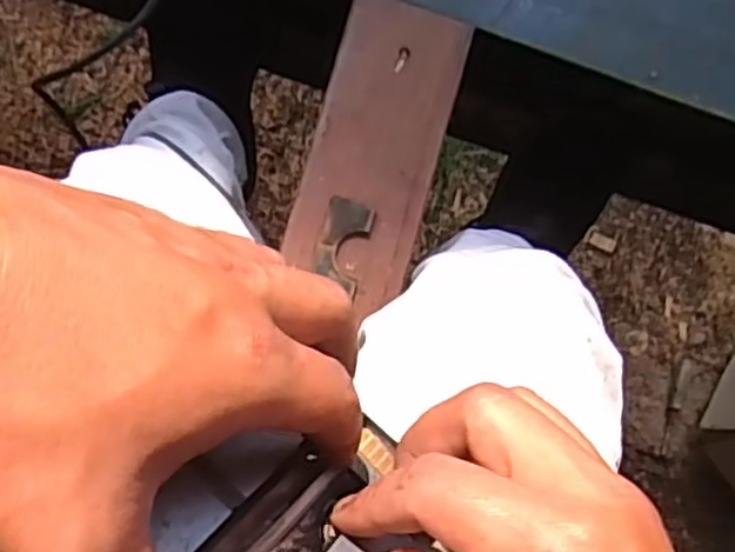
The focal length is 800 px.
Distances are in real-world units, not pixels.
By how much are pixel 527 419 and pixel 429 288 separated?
0.506ft

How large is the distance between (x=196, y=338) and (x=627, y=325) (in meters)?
1.53

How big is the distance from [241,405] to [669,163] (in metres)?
0.67

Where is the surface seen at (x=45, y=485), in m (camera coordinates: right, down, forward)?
(-0.061, 0.040, 0.149)

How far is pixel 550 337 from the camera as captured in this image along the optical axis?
35.1 cm

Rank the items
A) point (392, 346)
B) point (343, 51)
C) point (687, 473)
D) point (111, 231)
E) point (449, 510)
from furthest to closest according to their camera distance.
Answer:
point (687, 473) → point (343, 51) → point (392, 346) → point (449, 510) → point (111, 231)

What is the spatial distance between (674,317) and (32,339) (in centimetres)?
162.0

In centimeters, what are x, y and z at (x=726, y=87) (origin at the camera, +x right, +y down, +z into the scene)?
(27.3, -14.0, 62.7)

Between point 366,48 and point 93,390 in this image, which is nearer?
point 93,390

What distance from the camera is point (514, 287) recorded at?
36.9 centimetres

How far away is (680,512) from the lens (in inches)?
60.18

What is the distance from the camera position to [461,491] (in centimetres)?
20.6

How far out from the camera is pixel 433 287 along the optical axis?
376mm

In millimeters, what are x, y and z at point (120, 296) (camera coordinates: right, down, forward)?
(-51, 5, 166)

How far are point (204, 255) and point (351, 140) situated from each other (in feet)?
1.31

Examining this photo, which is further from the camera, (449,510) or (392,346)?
(392,346)

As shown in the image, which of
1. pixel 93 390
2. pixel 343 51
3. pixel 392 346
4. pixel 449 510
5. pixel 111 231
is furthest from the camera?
pixel 343 51

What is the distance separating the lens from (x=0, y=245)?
0.15m

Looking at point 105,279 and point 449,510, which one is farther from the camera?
point 449,510

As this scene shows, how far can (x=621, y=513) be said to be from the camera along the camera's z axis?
0.673ft

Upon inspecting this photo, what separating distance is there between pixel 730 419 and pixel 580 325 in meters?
1.26

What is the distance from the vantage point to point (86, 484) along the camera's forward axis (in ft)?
0.51

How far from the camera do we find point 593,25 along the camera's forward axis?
62.4 centimetres
